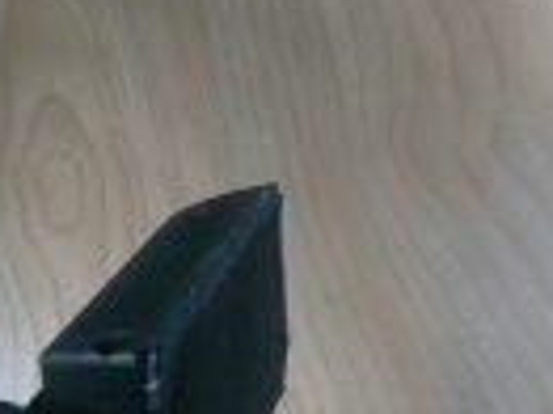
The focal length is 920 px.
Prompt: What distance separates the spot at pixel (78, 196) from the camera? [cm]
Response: 26.2 centimeters or so.

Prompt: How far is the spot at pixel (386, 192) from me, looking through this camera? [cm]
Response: Close to 25.7 centimeters.

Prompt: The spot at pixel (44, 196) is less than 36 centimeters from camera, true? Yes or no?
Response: yes

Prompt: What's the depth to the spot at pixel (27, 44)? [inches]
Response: Looks like 11.4 inches.

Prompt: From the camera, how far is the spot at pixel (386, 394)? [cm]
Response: The spot at pixel (386, 394) sits about 22.6 centimeters away.

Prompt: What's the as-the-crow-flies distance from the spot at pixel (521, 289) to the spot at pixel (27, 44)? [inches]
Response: That's roughly 6.3 inches.

